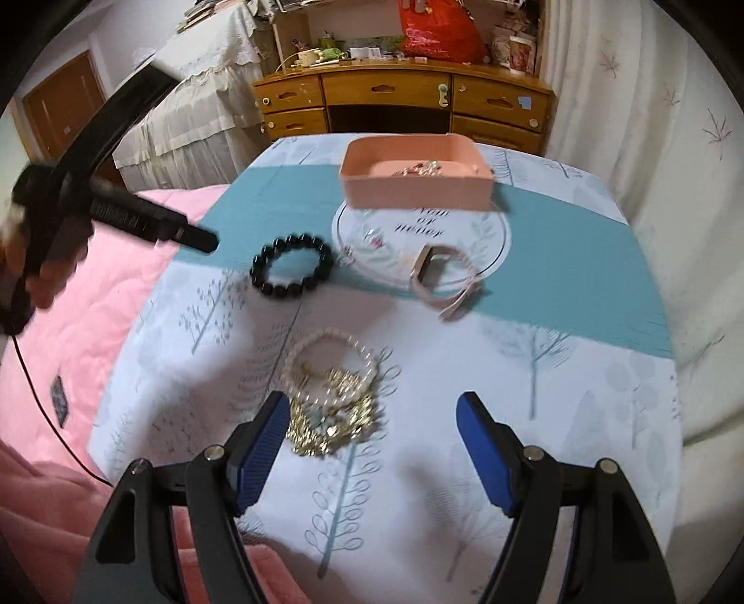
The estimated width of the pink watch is 5.7 centimeters.
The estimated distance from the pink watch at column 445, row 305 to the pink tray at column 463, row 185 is 15.0 centimeters.
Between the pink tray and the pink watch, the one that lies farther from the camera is the pink tray.
